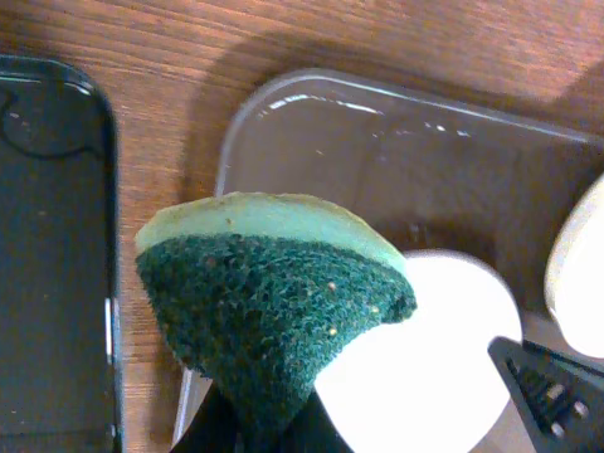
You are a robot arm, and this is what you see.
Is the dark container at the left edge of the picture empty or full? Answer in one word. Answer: Empty
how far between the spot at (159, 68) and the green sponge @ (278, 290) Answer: roughly 15.9 centimetres
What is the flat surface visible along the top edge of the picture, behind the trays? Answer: a brown wooden tabletop
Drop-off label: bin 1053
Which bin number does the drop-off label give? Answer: bin 1053
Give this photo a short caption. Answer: Gripper holding a sponge above a tray
